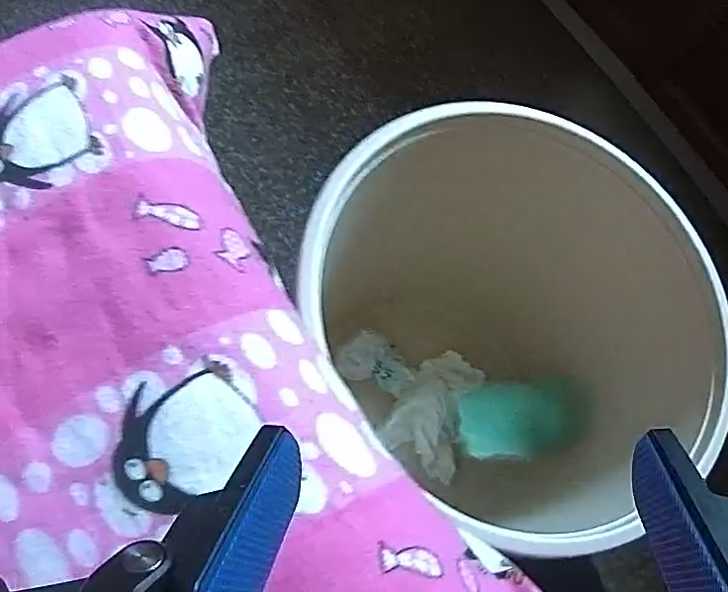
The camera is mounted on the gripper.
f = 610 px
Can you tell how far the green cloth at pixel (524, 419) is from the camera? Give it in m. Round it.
It's roughly 0.52 meters from the lens.
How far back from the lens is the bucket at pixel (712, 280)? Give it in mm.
It's roughly 348 millimeters from the lens.
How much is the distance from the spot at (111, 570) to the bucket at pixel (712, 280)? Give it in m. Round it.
roughly 0.38 meters
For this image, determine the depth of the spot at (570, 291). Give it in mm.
It's roughly 467 millimeters from the lens.
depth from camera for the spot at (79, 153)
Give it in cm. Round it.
21 centimeters.
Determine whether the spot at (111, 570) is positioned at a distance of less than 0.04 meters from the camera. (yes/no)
no
